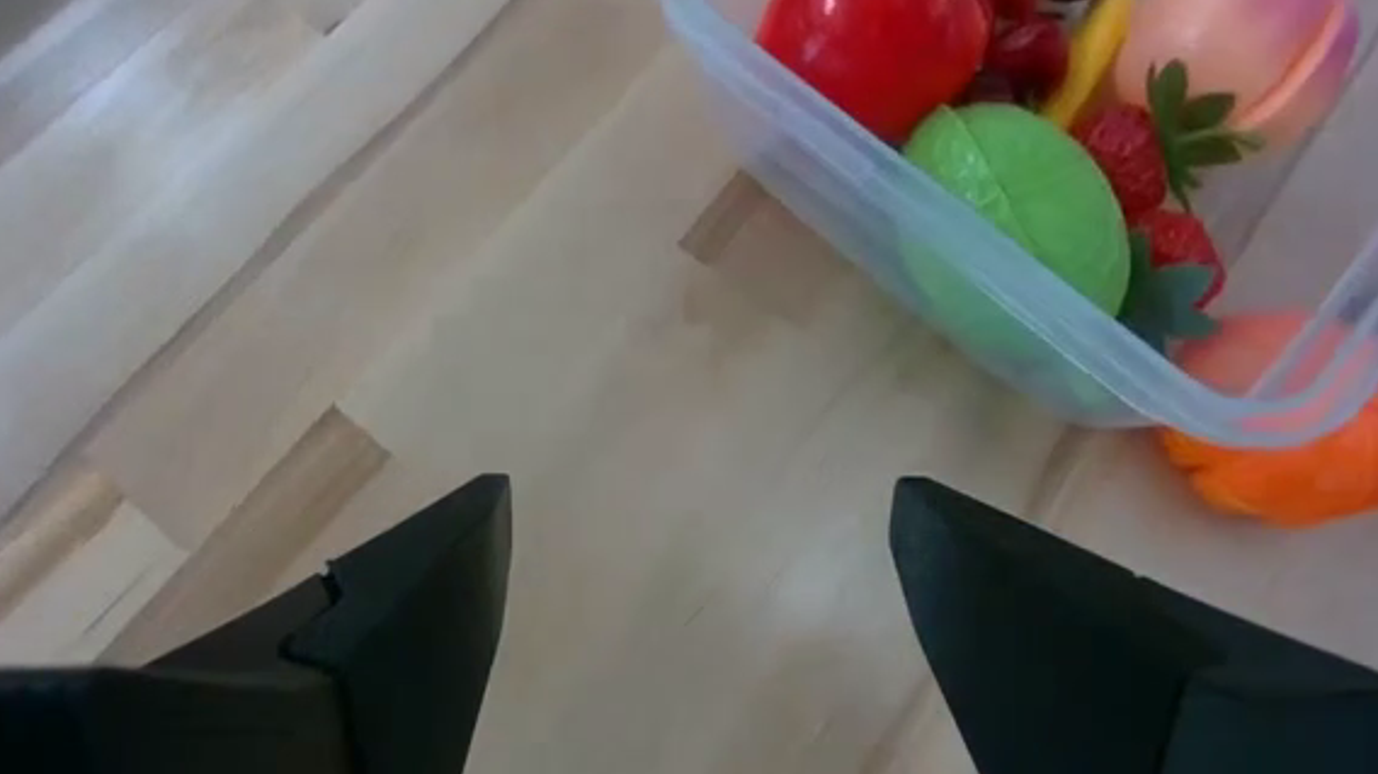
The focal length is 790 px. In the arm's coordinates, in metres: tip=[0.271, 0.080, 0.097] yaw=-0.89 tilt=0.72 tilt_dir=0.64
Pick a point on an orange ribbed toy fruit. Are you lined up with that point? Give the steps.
Orange ribbed toy fruit: pixel (1313, 484)
Spot straight below the gripper: (660, 585)
Error right in the picture ≈ 0.145 m
Error up in the picture ≈ 0.018 m
Picture right, in the arm's axes = (cos(yaw), sin(yaw)) = (cos(-0.89), sin(-0.89)) = (0.629, -0.777)
Picture up, in the arm's axes = (-sin(yaw), cos(yaw)) = (0.777, 0.629)
Move = error right × picture right + error up × picture up = 0.145 × (0.629, -0.777) + 0.018 × (0.777, 0.629) = (0.105, -0.101) m
Goal = tip + move = (0.271, 0.080) + (0.105, -0.101) = (0.376, -0.021) m
Length of the move = √(0.105² + (-0.101)²) = 0.146 m
Lined up (within 0.02 m)? 0.146 ≥ 0.02, so no
